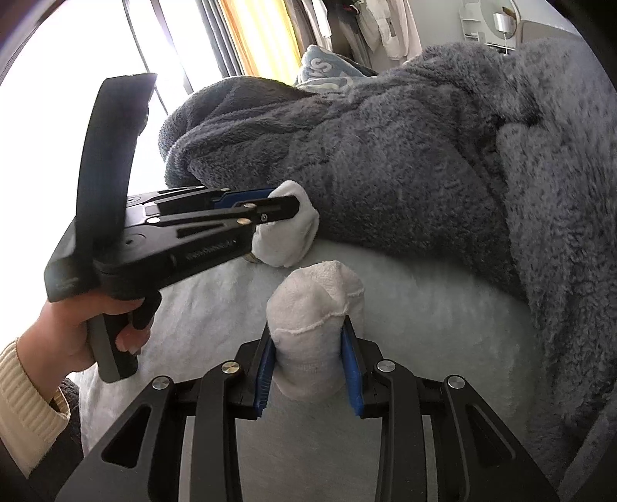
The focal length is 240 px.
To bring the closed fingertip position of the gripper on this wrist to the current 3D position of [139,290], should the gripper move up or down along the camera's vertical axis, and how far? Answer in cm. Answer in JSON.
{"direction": "up", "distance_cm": 2.4}

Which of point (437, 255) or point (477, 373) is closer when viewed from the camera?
point (477, 373)

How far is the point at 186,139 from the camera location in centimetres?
23.4

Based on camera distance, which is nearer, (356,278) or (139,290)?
(139,290)

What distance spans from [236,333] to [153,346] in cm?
8.7

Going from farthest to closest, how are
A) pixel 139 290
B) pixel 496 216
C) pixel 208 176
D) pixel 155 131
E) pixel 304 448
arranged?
pixel 155 131 → pixel 208 176 → pixel 496 216 → pixel 304 448 → pixel 139 290

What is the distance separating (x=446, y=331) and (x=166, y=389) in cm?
16.2

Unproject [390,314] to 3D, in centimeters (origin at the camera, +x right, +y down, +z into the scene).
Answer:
(5.8, 3.8, 15.8)

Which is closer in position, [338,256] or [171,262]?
[171,262]

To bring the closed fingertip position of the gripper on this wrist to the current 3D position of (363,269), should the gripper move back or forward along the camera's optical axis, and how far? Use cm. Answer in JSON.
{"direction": "forward", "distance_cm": 6.3}

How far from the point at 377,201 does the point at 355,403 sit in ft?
0.46

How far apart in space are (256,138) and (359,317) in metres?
0.21

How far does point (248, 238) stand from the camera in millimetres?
118

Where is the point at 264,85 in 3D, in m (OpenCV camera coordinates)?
(-0.069, -0.274, 0.294)

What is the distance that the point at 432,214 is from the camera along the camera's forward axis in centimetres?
14.7

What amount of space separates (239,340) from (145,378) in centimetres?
9.7

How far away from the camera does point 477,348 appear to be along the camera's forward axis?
4.74 inches

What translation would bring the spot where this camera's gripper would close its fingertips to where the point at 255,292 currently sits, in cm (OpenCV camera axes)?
(-4.6, -0.8, 7.0)

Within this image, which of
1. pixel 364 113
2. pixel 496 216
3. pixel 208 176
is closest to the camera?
pixel 496 216

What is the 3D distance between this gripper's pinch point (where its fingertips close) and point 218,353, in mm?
83

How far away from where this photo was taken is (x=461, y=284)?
158 millimetres

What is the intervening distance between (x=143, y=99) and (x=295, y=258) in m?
0.16

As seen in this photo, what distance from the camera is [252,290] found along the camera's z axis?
0.663 feet

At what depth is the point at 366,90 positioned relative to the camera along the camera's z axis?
212mm

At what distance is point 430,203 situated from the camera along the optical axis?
0.481 ft

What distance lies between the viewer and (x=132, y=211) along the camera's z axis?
0.12 meters

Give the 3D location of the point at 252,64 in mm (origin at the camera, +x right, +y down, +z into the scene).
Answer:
(-413, -1447, 1278)
